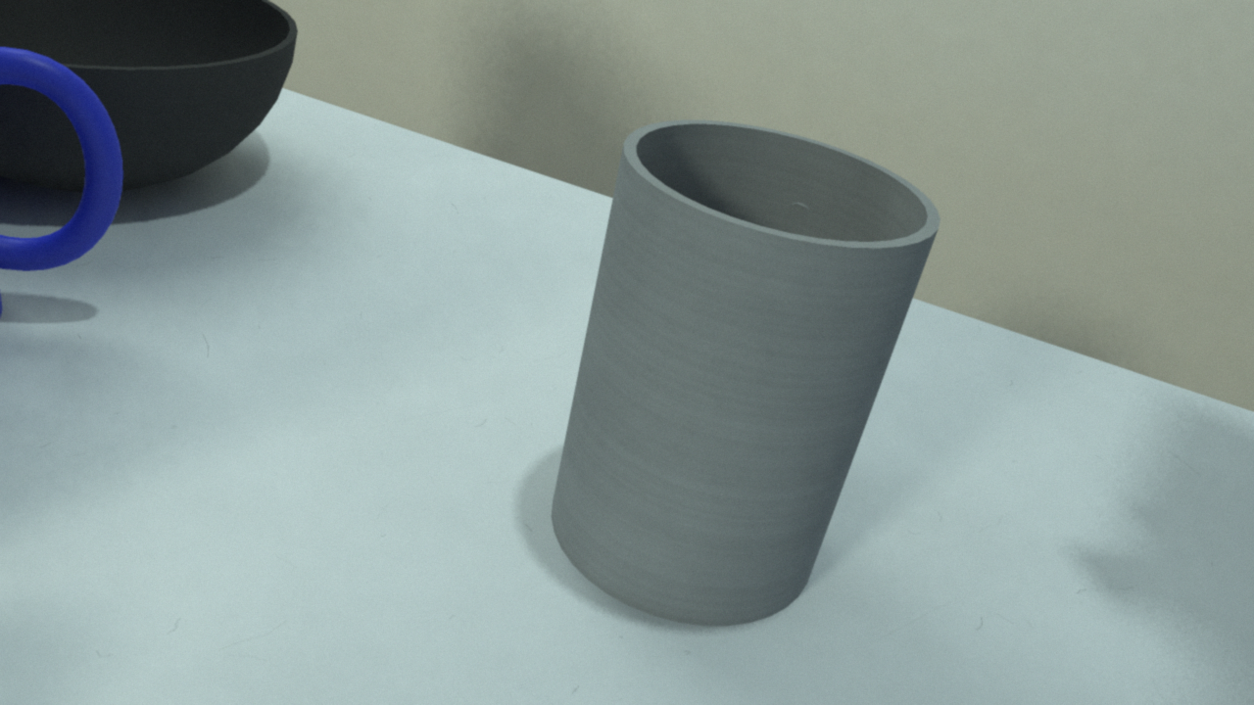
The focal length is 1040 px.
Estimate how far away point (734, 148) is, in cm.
27.7
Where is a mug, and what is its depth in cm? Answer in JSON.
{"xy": [731, 363], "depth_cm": 22.7}
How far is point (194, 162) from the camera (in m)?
0.402
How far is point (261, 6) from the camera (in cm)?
45.9
